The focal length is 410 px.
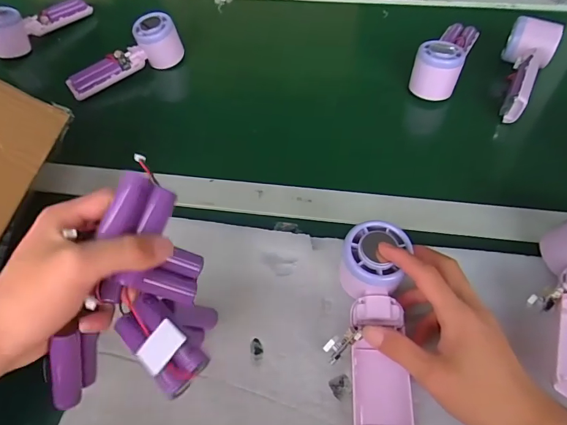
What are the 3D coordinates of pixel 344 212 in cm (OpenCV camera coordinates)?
(6.3, 0.0, 42.1)

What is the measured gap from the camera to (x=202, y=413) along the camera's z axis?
31.5 cm

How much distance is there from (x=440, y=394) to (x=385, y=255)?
0.339ft

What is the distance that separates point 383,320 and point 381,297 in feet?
0.058

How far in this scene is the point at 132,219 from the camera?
256 millimetres

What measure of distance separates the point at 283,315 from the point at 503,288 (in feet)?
0.656

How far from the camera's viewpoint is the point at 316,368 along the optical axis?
334mm

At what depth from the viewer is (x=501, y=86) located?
54.1cm

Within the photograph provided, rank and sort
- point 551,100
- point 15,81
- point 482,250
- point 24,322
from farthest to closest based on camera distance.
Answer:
point 551,100 → point 15,81 → point 482,250 → point 24,322

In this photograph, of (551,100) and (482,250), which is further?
(551,100)

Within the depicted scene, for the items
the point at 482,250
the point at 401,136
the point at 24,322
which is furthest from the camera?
the point at 401,136

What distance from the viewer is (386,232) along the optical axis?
34.1 centimetres

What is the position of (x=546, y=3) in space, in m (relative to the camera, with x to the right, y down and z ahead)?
(0.406, -0.323, 0.633)

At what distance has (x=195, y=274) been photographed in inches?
11.62

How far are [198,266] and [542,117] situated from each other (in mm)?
699

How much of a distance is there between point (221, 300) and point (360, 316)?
0.126m

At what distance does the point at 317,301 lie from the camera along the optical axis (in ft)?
1.204

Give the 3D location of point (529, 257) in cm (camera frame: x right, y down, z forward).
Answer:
(22.6, 4.1, 37.7)

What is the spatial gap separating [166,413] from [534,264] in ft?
1.118

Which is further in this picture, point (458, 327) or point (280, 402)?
point (280, 402)

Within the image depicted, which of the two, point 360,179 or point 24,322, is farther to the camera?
point 360,179

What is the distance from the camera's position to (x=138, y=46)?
565 millimetres

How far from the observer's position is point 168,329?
26.9 cm
